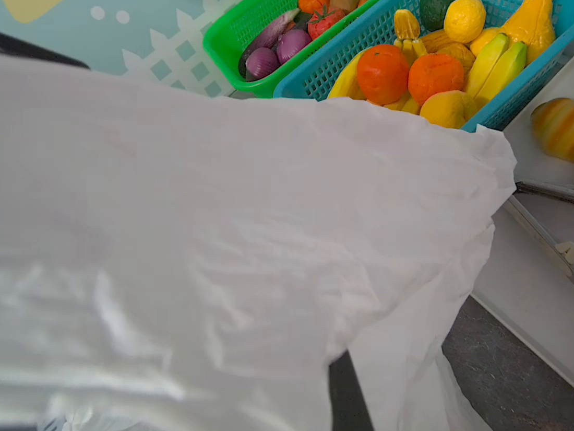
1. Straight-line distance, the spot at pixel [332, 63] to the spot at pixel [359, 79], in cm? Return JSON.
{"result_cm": 6.2}
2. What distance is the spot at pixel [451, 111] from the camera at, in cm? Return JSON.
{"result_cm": 36.9}
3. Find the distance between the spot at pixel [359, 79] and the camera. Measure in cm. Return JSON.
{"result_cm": 46.9}
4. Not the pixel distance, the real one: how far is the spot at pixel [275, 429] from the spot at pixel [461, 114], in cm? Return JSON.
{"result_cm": 38.2}
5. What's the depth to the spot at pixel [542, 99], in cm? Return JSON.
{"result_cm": 41.4}
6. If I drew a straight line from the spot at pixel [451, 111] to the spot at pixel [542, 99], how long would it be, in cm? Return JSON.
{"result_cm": 16.2}
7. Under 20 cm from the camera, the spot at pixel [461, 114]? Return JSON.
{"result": false}
